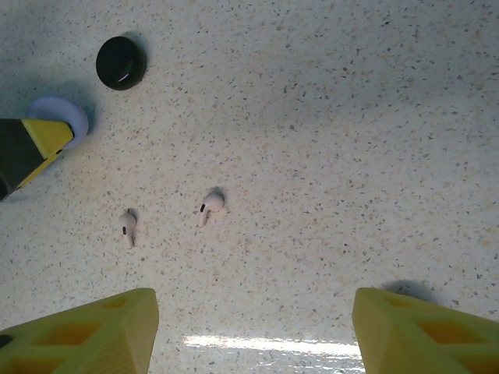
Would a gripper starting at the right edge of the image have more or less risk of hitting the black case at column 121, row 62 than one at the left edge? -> less
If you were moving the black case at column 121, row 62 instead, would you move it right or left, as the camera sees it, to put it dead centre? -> right
